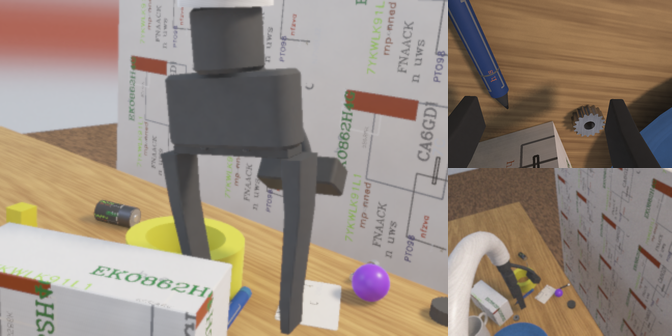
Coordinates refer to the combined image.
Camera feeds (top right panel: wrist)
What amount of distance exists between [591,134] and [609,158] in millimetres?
57

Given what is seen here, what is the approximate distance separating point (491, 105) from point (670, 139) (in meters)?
0.162

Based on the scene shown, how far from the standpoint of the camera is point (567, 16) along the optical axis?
0.117m

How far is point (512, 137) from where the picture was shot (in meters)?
0.159

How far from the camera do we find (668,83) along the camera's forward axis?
15.5cm

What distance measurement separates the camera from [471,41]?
0.106m

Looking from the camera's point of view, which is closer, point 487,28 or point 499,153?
point 487,28

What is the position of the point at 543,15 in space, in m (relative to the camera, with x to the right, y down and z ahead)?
(-0.009, -0.039, 0.115)

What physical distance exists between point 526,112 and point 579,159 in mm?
80

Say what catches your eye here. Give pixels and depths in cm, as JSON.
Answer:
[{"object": "gear", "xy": [587, 117], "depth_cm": 15.0}, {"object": "marker", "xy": [478, 48], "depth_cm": 10.9}]

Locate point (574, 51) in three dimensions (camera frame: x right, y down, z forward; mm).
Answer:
(9, -21, 130)

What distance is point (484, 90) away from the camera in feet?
0.454

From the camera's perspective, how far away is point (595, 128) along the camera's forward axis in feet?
0.518

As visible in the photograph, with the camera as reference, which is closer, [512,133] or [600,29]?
[600,29]

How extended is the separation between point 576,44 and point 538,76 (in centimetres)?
3.3

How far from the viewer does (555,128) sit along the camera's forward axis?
162 mm

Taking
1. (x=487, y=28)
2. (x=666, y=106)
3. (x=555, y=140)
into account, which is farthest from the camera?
(x=666, y=106)

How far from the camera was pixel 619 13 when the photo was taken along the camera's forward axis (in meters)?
0.120
